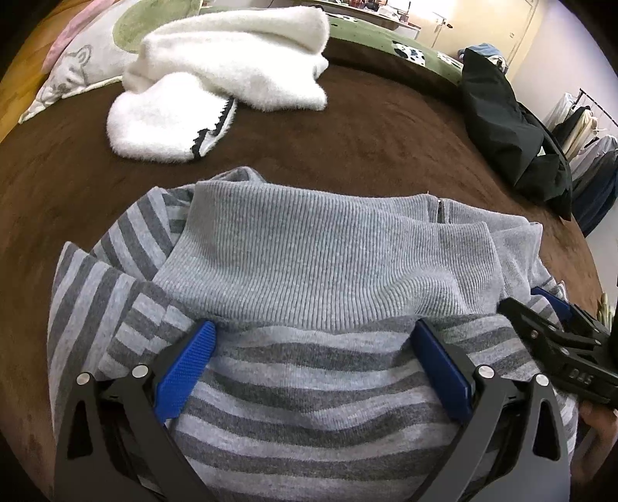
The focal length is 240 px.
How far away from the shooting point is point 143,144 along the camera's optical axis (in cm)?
16.2

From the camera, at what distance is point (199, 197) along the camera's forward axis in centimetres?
11.5

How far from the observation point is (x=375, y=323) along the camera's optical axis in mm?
101

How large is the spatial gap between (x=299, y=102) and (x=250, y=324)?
0.884 feet

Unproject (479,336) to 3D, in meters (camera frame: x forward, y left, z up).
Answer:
(0.090, -0.083, -0.039)

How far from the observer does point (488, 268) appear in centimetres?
11.5

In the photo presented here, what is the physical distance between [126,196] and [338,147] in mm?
209

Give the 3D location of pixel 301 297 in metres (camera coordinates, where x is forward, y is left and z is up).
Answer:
(0.105, 0.004, -0.018)

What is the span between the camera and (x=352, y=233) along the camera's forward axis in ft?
0.368

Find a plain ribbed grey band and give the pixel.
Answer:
(317,263)

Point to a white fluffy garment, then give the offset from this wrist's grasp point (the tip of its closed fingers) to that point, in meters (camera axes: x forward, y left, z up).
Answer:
(220, 77), offset (0.073, 0.104, 0.242)

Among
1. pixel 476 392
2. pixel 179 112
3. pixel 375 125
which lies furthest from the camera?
pixel 375 125

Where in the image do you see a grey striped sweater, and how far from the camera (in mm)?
[309, 371], 86 mm

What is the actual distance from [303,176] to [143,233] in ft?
0.445

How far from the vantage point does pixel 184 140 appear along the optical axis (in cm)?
17.1

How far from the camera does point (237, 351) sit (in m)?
0.094

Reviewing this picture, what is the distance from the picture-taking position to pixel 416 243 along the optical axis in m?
0.123

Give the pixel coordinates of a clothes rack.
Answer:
[583, 128]

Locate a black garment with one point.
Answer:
(506,124)

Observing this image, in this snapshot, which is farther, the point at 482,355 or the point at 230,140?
the point at 230,140

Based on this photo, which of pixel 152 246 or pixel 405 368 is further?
pixel 152 246

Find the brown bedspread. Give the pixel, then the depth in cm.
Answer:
[348, 135], 24.8 cm

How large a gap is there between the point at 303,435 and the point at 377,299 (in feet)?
0.228
